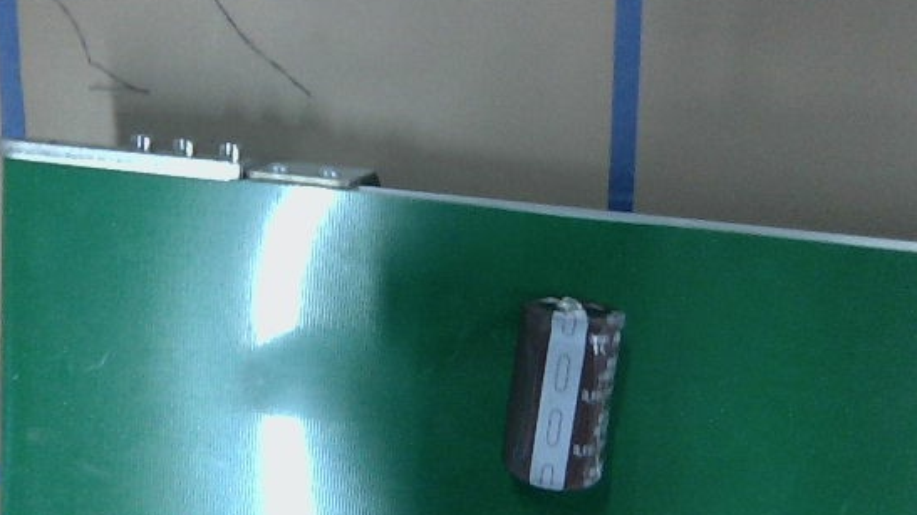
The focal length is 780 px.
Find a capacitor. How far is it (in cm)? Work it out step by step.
Location: (570, 338)
Edges: (548, 489), (575, 298)
Span in pixels = √((575 - 548)² + (489 - 298)²) = 193 px
Actual span ≈ 5.9 cm
Depth = focal length · actual span / span in pixels = 780 · 5.9 / 193 = 23.8 cm
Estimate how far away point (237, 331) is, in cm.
25.1
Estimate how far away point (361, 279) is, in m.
0.246
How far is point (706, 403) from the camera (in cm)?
24.4
